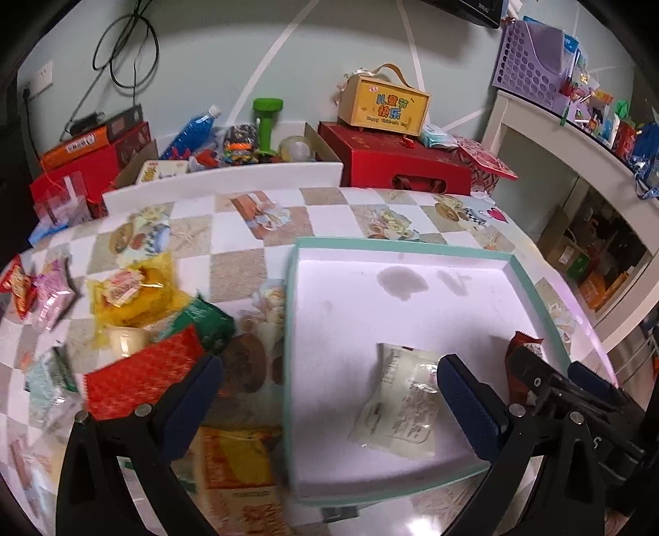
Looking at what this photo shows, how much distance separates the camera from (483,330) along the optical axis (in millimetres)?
229

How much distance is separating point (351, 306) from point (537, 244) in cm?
183.5

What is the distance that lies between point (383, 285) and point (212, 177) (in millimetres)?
285

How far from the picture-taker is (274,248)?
0.909 ft

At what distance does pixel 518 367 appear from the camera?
12.0cm

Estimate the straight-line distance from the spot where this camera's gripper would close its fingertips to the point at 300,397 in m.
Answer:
0.07

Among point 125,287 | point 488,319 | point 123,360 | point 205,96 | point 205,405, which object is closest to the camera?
point 205,405

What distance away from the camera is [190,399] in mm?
74

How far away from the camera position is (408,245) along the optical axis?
0.880 ft

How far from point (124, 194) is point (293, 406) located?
39.0cm

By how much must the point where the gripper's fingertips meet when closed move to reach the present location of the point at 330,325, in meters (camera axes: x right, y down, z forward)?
(0.002, 0.002, 0.088)

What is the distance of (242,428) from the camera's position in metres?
0.15

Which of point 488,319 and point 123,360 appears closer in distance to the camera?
point 123,360

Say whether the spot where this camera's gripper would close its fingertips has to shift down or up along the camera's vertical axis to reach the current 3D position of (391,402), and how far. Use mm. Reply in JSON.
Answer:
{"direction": "down", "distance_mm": 48}

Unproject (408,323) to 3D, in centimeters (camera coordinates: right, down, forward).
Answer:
(7.5, 3.7, 22.8)

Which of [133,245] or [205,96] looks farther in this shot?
[205,96]

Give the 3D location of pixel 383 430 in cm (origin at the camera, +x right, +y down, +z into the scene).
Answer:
(3.9, 10.3, 15.4)

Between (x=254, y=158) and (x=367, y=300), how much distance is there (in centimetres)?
41.3

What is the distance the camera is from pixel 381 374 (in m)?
0.18

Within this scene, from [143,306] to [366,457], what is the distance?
216 mm

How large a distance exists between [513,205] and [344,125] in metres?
1.05

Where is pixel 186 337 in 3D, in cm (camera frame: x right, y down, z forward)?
(-9.8, 3.7, 15.4)

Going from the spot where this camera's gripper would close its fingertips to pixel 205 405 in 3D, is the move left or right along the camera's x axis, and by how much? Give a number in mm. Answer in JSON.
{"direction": "left", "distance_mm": 48}

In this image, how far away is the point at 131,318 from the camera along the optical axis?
0.570 ft

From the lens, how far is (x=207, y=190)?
330 mm

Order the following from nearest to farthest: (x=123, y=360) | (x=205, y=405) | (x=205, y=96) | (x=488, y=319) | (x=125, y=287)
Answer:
(x=205, y=405)
(x=123, y=360)
(x=125, y=287)
(x=488, y=319)
(x=205, y=96)

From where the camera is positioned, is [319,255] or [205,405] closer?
[205,405]
